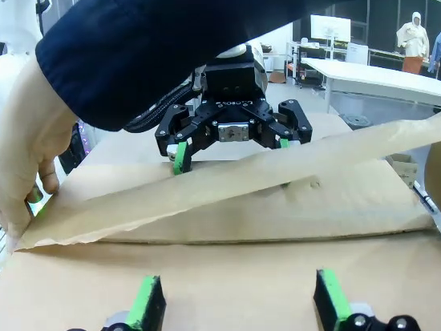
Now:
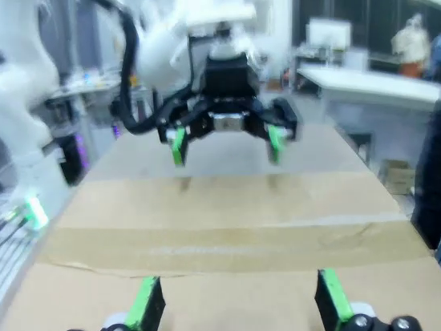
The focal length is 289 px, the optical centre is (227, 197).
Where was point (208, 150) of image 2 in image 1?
hidden
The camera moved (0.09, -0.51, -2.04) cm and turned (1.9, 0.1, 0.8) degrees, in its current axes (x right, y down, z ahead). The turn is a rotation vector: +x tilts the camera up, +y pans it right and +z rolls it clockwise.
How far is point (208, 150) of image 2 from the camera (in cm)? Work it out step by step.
In image 1: hidden, so can't triangulate
Depth by eye ≈ 64.0 cm
